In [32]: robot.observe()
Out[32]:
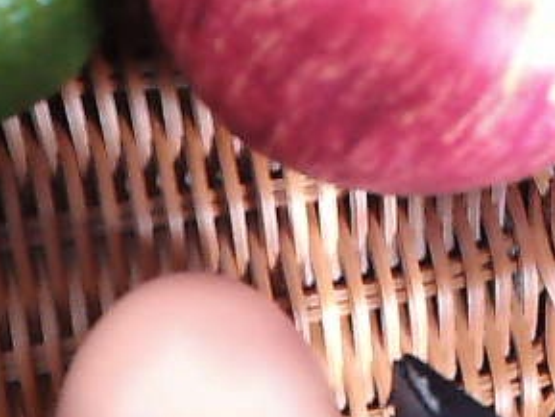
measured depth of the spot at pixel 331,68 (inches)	3.4
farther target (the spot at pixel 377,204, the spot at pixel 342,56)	spot at pixel 377,204
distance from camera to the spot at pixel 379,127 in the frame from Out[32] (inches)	3.6
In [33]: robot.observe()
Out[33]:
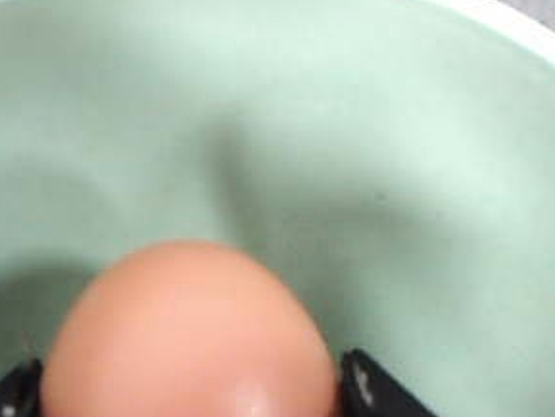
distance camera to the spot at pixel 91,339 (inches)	4.2
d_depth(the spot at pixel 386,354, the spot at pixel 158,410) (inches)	1.8
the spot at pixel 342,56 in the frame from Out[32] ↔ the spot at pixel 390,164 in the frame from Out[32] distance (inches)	0.7
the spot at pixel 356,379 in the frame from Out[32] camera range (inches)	6.1
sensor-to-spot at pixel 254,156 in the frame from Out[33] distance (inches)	5.2
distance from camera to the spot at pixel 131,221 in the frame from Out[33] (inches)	5.5
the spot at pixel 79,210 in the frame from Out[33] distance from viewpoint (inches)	5.3
